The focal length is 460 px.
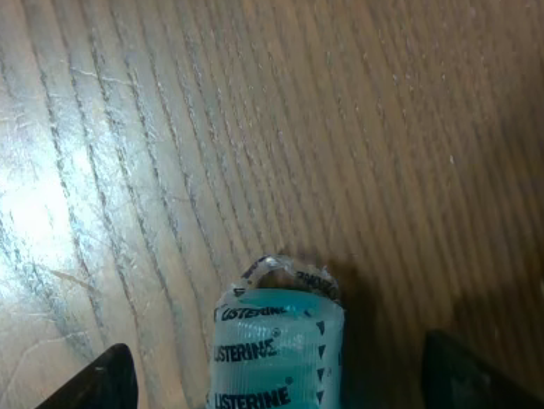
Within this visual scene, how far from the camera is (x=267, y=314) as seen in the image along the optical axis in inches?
3.86

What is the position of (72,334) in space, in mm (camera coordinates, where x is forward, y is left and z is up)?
(134, 60, -39)

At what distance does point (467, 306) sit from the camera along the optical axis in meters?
0.130

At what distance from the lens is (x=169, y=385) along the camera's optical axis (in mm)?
134

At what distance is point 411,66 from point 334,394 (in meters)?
0.088

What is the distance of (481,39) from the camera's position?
124mm

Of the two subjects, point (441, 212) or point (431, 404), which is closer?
point (431, 404)

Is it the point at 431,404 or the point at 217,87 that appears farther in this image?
the point at 217,87

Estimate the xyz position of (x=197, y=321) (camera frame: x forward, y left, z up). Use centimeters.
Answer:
(13.2, 2.2, -3.4)

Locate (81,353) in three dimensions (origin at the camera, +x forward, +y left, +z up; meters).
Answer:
(0.134, 0.057, -0.045)

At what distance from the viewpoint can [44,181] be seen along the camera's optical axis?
13.1 cm

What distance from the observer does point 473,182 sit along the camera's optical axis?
12.7 cm

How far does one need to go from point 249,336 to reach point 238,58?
75 mm

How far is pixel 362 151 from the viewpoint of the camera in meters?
0.127

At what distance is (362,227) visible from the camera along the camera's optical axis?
0.129 m

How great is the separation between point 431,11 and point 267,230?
0.245 feet

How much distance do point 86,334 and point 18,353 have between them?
0.87 inches

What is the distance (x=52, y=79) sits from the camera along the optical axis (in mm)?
129

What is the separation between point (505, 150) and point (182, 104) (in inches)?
3.58

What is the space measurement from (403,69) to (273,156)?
0.043 metres
